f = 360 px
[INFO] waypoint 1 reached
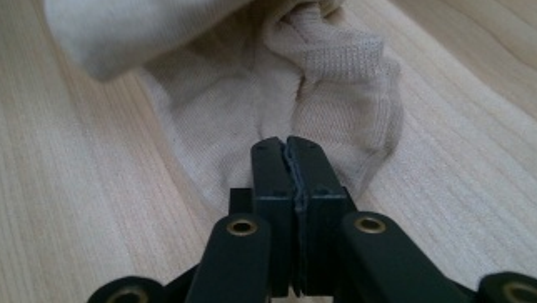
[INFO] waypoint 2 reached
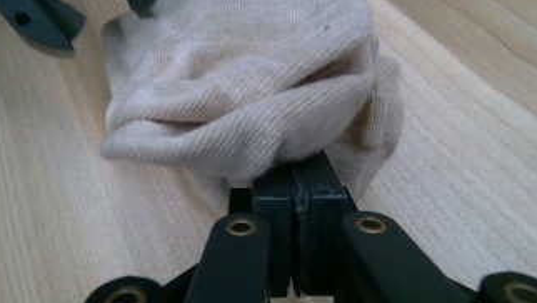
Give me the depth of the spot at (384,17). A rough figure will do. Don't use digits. fourteen centimetres
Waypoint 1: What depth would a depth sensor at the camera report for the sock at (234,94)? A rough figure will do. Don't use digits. eleven centimetres
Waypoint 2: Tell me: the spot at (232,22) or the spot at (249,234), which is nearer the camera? the spot at (249,234)
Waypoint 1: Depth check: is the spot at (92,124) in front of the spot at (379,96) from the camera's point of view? no
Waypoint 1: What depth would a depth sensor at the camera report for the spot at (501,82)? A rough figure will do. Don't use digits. twelve centimetres
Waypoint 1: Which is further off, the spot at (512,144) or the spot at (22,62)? the spot at (22,62)
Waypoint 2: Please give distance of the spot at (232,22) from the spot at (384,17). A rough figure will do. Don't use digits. seven centimetres
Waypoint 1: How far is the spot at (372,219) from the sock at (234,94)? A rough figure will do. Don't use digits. seven centimetres
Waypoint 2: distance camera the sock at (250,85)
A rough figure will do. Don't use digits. eight centimetres
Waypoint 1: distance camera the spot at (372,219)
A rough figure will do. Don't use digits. six centimetres
